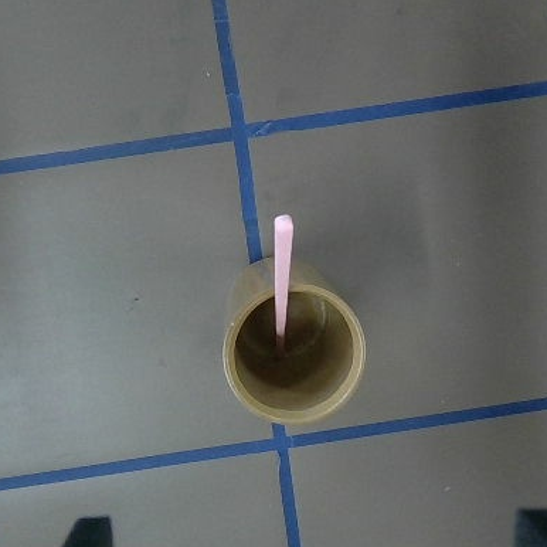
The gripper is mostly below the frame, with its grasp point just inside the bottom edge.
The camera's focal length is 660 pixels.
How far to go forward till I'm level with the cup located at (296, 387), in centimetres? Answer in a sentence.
The approach depth from the fingertips to the cup located at (296, 387) is about 26.3 centimetres.

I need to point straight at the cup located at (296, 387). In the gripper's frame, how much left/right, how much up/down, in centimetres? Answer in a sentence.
Aligning the claw with the cup located at (296, 387) in the end effector's frame takes 1.1 centimetres right and 3.5 centimetres down.

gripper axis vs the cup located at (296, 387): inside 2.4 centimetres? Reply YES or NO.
NO

